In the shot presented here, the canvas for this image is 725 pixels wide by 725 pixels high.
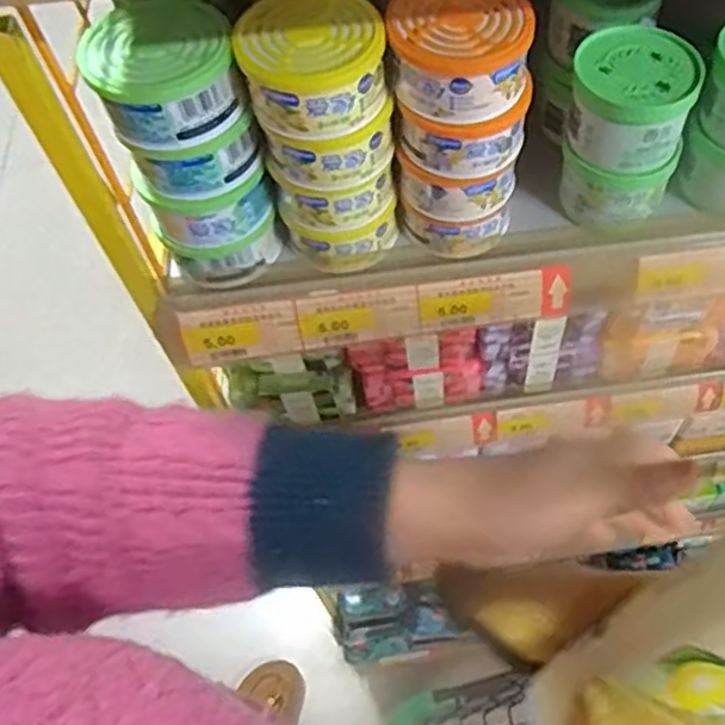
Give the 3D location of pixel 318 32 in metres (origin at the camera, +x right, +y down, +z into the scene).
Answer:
(-0.019, -0.149, 0.345)

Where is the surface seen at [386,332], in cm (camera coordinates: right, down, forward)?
(1.6, -2.0, 48.1)

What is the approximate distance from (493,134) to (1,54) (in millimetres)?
211

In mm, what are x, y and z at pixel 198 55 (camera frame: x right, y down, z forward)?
(-73, -139, 352)

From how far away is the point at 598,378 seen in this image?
61.6cm

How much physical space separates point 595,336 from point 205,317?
28.7 cm

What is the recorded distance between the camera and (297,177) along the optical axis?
0.390 metres

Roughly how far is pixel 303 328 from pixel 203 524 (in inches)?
7.00

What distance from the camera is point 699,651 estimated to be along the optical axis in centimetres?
26.3

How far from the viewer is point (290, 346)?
0.479 meters

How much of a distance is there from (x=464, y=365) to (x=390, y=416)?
8.7cm

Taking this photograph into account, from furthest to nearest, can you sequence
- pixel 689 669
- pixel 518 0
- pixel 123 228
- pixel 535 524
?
pixel 123 228 > pixel 518 0 > pixel 535 524 > pixel 689 669

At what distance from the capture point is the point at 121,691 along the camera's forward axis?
0.795 feet

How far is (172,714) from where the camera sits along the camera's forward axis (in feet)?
0.802

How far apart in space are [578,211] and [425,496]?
0.729 ft

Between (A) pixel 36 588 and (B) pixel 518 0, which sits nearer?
(A) pixel 36 588

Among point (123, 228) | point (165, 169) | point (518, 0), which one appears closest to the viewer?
point (518, 0)

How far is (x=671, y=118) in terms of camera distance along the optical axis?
374mm

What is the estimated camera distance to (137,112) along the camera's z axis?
0.351 meters

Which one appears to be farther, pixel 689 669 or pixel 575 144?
pixel 575 144

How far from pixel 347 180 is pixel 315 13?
0.080 m

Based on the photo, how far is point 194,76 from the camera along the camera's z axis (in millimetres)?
347

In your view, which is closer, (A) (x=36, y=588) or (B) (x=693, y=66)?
(A) (x=36, y=588)
